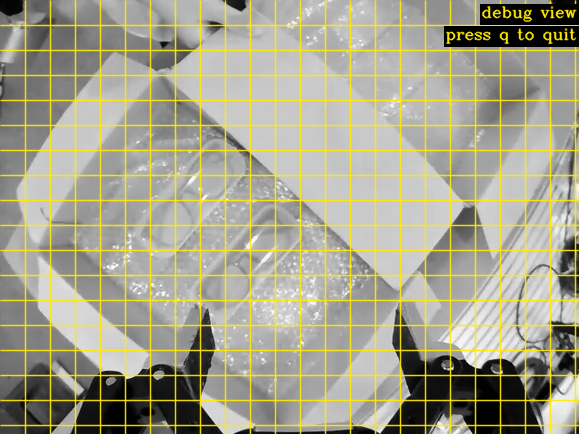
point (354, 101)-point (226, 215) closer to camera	point (354, 101)
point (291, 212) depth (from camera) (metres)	0.422
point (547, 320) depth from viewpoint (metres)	0.650
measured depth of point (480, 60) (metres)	0.408
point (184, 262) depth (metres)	0.408
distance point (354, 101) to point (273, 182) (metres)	0.148
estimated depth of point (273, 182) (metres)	0.419
